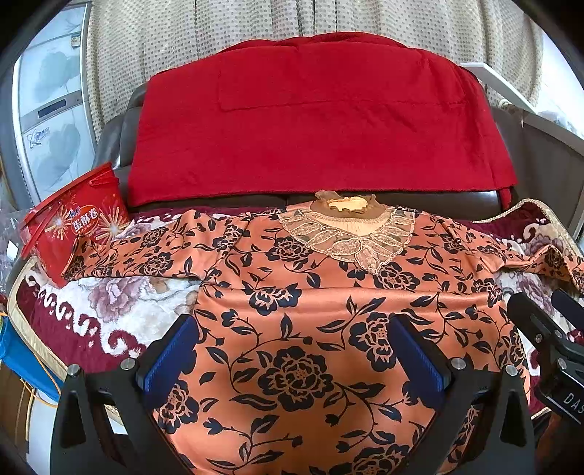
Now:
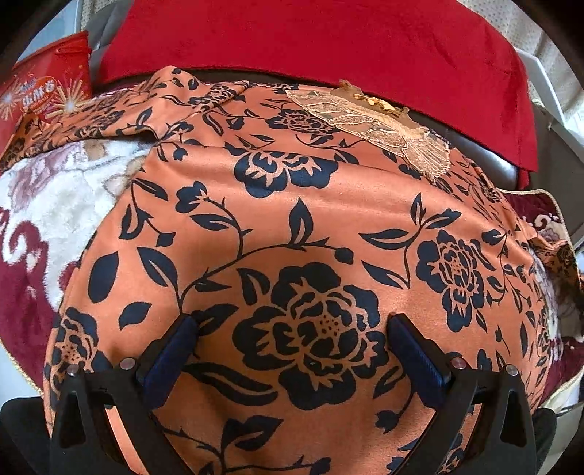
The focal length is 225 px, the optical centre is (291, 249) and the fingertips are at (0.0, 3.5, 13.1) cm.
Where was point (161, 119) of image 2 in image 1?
[200, 267]
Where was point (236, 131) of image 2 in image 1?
[247, 267]
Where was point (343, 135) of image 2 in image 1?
[315, 255]
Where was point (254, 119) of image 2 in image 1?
[258, 253]
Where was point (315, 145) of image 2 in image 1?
[296, 270]
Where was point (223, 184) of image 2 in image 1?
[245, 310]
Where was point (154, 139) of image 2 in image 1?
[198, 279]
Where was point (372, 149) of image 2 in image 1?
[332, 263]
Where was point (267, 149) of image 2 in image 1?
[267, 280]
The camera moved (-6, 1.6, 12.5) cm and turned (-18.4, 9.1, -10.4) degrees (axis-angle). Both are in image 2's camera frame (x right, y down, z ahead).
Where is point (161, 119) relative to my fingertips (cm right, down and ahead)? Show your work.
In image 1: (200, 267)
Lens distortion: too large to triangulate
Depth ≈ 15.0 cm
Right of the camera ≈ -11.6 cm
Down from the camera ≈ -11.5 cm
From the fingertips = (right, down, depth) - fingertips = (-11.6, -11.5, 15.0) - (0.0, 3.5, 13.1) = (-11.6, -15.0, 1.9) cm
Between the fingers? no
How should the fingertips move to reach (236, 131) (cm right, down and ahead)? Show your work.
In image 1: (247, 267)
Lens distortion: too large to triangulate
Depth ≈ 17.8 cm
Right of the camera ≈ -5.0 cm
Down from the camera ≈ -10.6 cm
From the fingertips = (right, down, depth) - fingertips = (-5.0, -10.6, 17.8) - (0.0, 3.5, 13.1) = (-5.0, -14.1, 4.7) cm
Between the fingers? no
